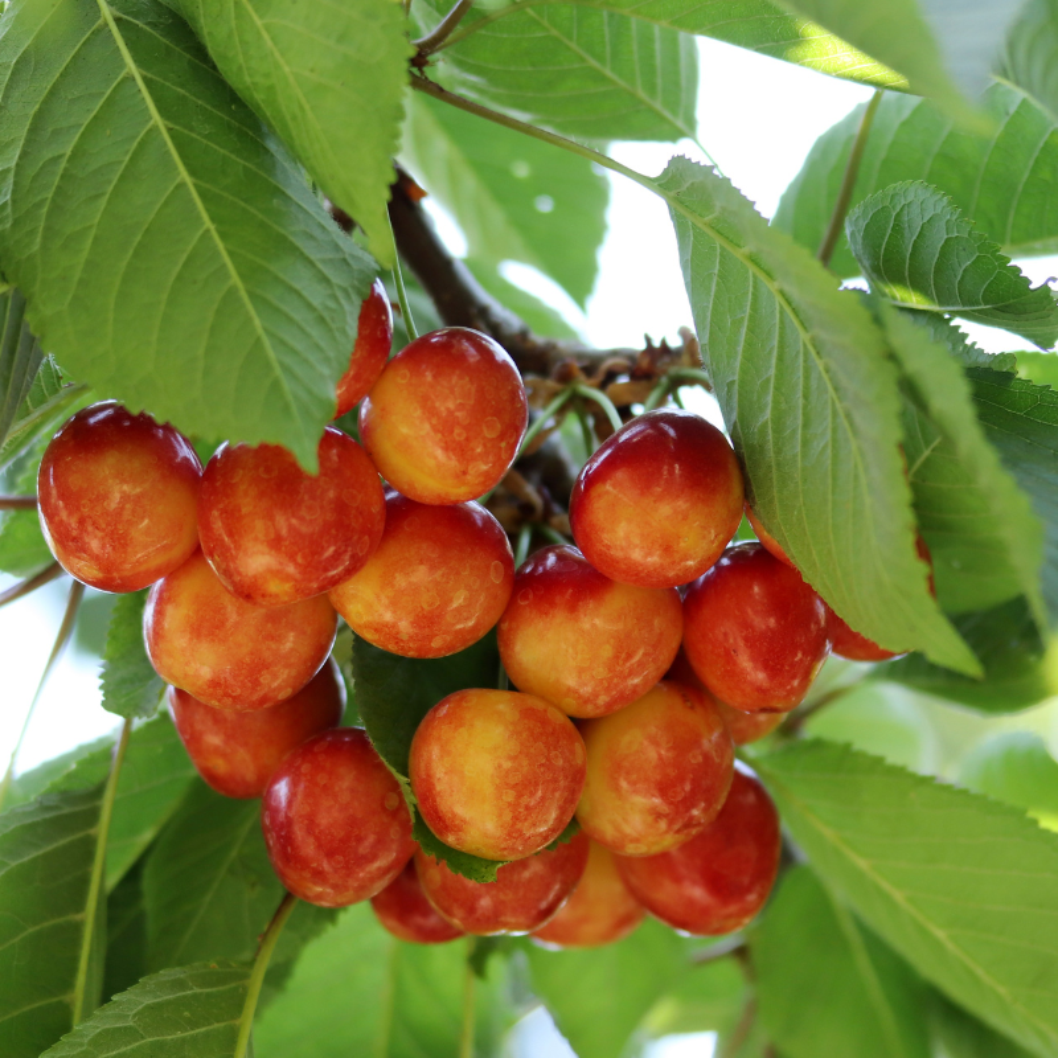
* **true width of the ripe cherry located at (586, 634):** 0.023 metres
* **approx. length of the red and yellow cherry located at (233, 640):** 0.024 metres
* **approx. length of the cluster of cherry located at (435, 595):** 0.106 metres
* **the green leaf located at (808, 413) / the ripe cherry located at (586, 634) distance:** 0.041 metres
